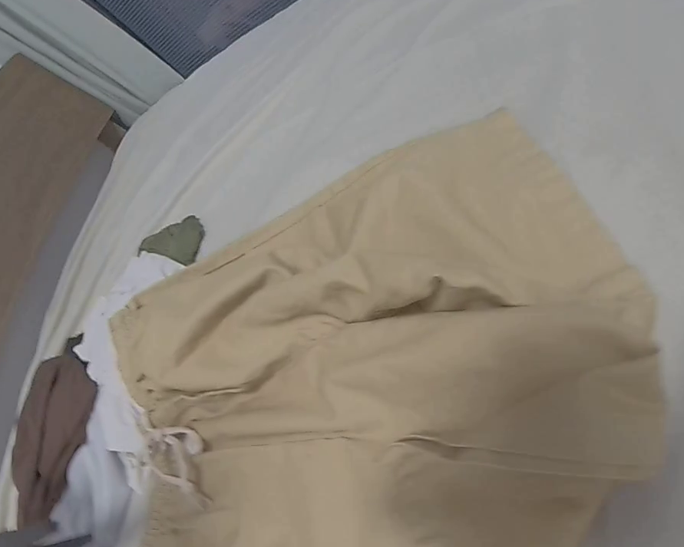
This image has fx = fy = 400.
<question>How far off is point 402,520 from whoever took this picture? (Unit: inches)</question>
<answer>Around 7.9 in</answer>
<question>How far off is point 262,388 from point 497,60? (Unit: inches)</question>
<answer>Around 14.8 in</answer>
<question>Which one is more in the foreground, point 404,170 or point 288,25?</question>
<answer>Point 404,170</answer>
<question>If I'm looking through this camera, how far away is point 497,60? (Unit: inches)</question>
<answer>Around 14.6 in</answer>
